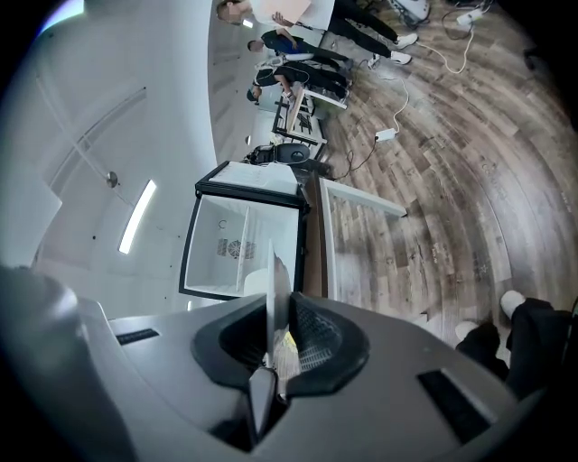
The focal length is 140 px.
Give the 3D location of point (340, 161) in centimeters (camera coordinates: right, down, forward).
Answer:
(74.5, -92.9, 172.7)

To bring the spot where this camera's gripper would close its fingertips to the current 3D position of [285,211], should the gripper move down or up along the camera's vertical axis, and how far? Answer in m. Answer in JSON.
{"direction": "up", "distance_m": 0.128}

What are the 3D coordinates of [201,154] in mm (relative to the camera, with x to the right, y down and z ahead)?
(-1911, -1641, 2531)

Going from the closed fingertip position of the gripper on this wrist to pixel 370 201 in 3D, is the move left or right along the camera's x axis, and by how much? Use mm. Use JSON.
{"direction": "right", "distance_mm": 485}

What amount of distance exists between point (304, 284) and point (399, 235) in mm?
836

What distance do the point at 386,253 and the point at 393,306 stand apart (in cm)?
40.6

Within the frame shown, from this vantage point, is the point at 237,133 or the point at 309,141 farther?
the point at 237,133

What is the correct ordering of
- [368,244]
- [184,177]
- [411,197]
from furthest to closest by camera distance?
[184,177] > [368,244] > [411,197]

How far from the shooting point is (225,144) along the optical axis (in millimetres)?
3023

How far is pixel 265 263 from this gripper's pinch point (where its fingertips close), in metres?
0.64

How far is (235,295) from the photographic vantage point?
45.9 cm

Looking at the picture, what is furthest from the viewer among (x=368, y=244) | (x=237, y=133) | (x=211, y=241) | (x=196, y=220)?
(x=237, y=133)

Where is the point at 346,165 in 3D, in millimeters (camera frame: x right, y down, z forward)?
(762, -815, 1600)

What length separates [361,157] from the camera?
131.0cm

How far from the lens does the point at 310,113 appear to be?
2656mm

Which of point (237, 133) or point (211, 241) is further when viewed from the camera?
point (237, 133)

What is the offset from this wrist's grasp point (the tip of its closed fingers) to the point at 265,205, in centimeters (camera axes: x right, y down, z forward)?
(-8.5, -15.1, 46.5)

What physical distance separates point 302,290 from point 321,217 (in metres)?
0.31

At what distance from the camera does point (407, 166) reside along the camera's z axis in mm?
778

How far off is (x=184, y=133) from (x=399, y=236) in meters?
3.68

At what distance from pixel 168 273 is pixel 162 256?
635 millimetres

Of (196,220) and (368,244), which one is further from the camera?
(368,244)

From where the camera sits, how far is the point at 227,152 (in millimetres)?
3242

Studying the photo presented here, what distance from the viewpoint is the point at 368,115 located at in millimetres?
1153

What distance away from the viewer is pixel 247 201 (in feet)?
1.81

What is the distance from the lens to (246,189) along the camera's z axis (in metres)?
0.52

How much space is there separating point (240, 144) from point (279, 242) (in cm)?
417.7
